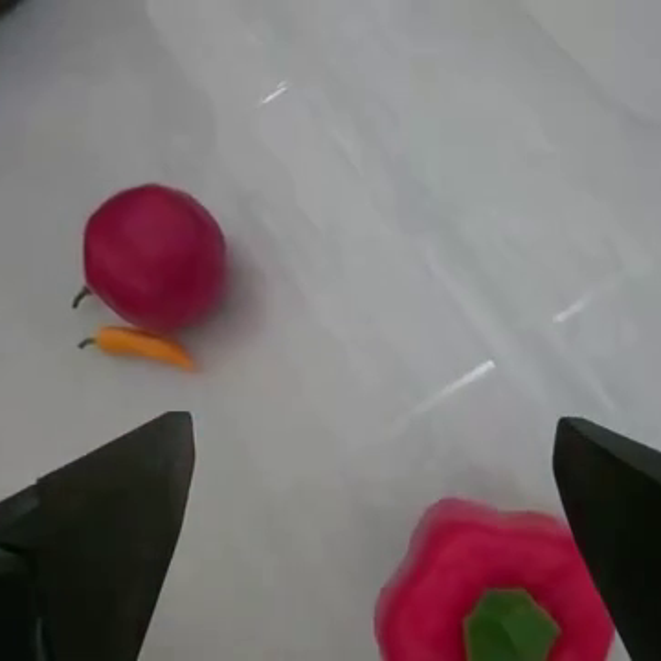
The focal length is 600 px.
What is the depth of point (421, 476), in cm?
26.1
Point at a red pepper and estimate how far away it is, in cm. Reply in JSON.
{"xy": [481, 549], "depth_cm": 18.4}
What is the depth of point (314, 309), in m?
0.292
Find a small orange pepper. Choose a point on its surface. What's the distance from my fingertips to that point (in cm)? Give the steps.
Where the fingertips would meet: at (384, 436), depth ≈ 10.9 cm
Small orange pepper: at (120, 340), depth ≈ 29.8 cm
Ahead = object depth - fingertip depth = 29.8 - 10.9 = 18.9 cm
Right of the fingertips ≈ -11.4 cm
Down from the fingertips ≈ -1.6 cm
Total distance = √(ahead² + right² + down²) = √(18.9² + (-11.4)² + (-1.6)²) = 22.1 cm
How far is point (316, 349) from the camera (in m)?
0.287
